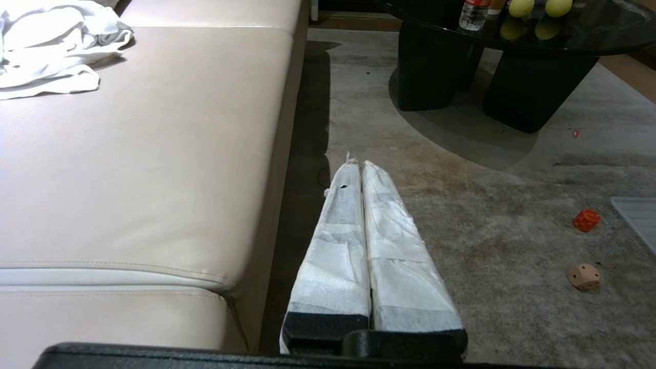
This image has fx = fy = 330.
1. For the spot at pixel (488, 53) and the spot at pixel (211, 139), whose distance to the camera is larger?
the spot at pixel (488, 53)
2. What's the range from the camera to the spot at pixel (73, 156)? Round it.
19 inches
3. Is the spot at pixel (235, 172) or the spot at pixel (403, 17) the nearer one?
the spot at pixel (235, 172)
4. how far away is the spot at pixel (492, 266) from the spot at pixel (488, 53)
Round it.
54 inches
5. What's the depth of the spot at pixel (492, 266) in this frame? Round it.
35 inches
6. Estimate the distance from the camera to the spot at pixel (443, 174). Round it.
45 inches
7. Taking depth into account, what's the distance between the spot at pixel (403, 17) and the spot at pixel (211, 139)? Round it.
29 inches
